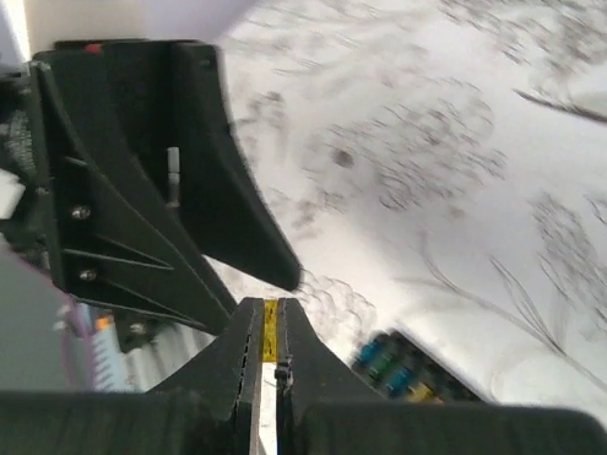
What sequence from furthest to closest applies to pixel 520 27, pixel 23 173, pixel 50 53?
1. pixel 520 27
2. pixel 23 173
3. pixel 50 53

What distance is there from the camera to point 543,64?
41.7 cm

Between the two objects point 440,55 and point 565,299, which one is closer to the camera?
point 565,299

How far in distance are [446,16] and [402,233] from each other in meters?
0.24

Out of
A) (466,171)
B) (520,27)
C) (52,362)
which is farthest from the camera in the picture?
(52,362)

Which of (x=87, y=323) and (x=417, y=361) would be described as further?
(x=87, y=323)

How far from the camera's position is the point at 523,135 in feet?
1.29

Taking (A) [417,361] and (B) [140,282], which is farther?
(A) [417,361]

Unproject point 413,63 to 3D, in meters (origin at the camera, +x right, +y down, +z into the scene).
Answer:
(0.108, -0.161, 0.488)

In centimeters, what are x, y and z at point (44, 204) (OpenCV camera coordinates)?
(-10.1, -0.9, 18.3)

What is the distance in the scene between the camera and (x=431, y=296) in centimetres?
36.6

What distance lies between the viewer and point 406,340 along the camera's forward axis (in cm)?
34.3

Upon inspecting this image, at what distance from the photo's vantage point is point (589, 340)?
305mm

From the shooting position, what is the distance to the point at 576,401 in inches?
11.51

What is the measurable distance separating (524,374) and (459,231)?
116mm

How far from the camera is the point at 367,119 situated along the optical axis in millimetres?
482

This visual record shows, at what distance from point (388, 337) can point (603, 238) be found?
15.7 cm

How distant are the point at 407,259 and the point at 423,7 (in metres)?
0.29

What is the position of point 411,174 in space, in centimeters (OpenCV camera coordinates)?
(9.3, -4.5, 42.6)

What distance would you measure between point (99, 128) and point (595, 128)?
35.2cm

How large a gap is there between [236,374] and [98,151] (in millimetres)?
119

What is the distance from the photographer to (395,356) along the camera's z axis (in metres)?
0.33

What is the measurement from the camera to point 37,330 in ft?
1.83
